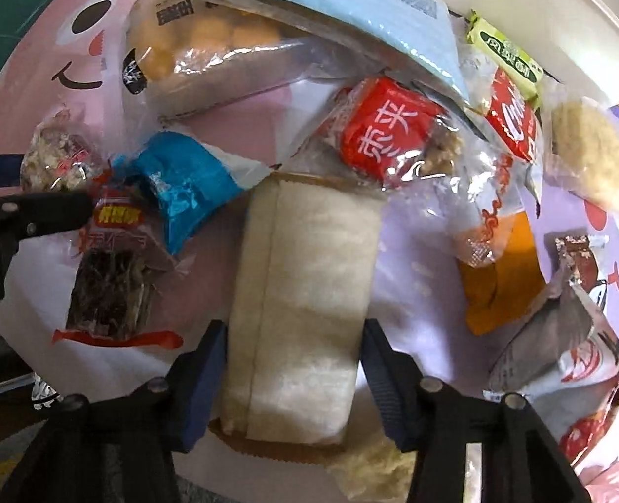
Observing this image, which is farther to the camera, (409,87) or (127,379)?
(127,379)

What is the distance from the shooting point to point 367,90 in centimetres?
10.1

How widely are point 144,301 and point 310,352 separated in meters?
0.074

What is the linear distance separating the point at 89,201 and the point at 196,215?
0.054 meters

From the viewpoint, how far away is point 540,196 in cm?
10.8

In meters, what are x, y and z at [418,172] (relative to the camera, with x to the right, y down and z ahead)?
(0.038, -0.027, 0.098)

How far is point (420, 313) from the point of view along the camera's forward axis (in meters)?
0.127

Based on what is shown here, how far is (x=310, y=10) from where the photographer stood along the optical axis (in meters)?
0.078

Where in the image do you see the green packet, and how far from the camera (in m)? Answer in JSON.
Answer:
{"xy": [507, 55], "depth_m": 0.122}

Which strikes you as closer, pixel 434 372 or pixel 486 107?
pixel 486 107

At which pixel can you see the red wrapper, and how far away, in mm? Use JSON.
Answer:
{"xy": [515, 119], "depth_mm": 102}

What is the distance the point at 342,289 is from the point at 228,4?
12.1cm

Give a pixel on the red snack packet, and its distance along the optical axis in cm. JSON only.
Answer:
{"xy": [391, 132], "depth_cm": 9.6}

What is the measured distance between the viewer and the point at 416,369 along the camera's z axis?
0.279 ft

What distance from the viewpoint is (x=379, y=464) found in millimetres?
94

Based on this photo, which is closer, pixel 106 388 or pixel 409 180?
pixel 409 180

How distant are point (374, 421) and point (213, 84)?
0.163m

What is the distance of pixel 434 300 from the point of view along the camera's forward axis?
0.127 m

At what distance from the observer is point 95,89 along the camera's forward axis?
0.439 feet

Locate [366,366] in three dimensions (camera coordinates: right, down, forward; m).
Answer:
(0.022, 0.043, 0.107)
